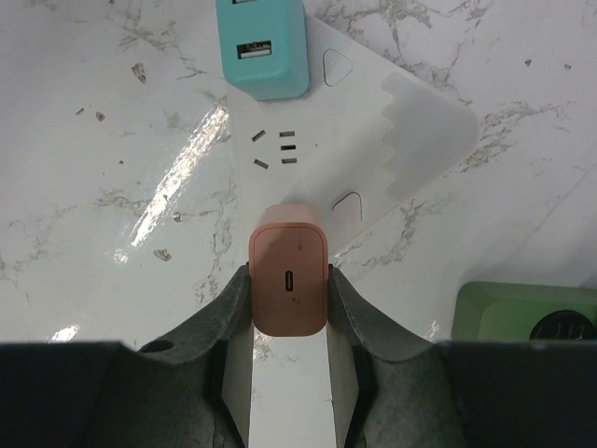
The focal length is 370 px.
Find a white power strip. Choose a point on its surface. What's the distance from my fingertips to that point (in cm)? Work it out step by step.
Where the fingertips would meet: at (292, 275), depth ≈ 14.9 cm
White power strip: at (351, 148), depth ≈ 17.0 cm
Forward = object depth - fingertip depth = 17.0 - 14.9 = 2.1 cm
Right of the fingertips ≈ 2.7 cm
Down from the fingertips ≈ -5.6 cm
Straight-line distance = √(forward² + right² + down²) = √(2.1² + 2.7² + (-5.6)²) = 6.6 cm
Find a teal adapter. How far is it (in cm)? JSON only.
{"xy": [262, 32], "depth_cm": 12.4}
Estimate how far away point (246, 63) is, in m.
0.13
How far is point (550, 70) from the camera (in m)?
0.20
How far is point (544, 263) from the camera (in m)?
0.22
